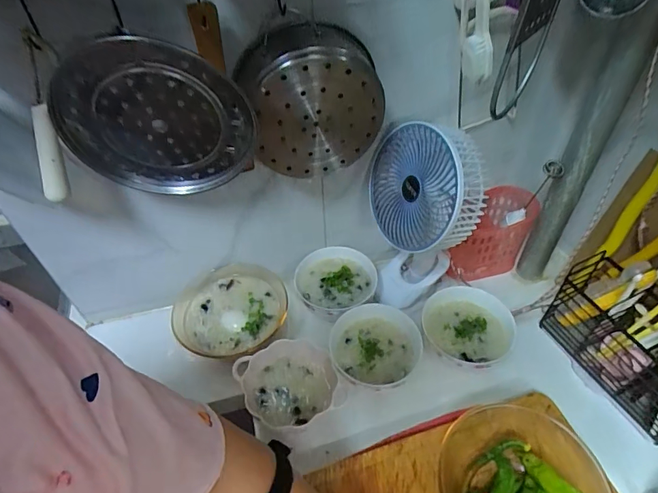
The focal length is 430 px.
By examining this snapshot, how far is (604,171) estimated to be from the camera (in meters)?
0.58

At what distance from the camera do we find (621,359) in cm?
55.6

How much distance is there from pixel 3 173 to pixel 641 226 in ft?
2.47

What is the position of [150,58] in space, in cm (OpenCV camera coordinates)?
(-15.8, -16.6, 38.0)

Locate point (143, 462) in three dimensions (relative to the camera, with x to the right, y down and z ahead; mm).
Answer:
(-119, 139, 276)

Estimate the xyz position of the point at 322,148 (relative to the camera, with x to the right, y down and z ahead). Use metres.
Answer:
(-0.008, -0.114, 0.501)

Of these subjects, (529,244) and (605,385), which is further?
(529,244)

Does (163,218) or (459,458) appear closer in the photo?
(459,458)

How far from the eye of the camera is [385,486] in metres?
0.50

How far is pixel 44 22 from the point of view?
1.277 feet

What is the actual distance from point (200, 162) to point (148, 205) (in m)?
0.13

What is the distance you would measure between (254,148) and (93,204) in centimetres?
23.8

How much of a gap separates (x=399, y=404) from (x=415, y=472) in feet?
0.30

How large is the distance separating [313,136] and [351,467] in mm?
394

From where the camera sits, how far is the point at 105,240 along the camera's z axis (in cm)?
60.1

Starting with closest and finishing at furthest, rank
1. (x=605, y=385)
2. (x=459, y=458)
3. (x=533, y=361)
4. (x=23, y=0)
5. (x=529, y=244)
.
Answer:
(x=23, y=0), (x=459, y=458), (x=605, y=385), (x=533, y=361), (x=529, y=244)

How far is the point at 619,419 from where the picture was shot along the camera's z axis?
576mm

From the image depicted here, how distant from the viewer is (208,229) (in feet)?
2.05

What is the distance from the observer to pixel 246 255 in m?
0.69

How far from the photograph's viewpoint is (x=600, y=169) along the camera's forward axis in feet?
1.90

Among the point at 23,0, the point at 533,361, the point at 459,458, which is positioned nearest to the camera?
the point at 23,0

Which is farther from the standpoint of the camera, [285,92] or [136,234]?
[136,234]

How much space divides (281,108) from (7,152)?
0.29m
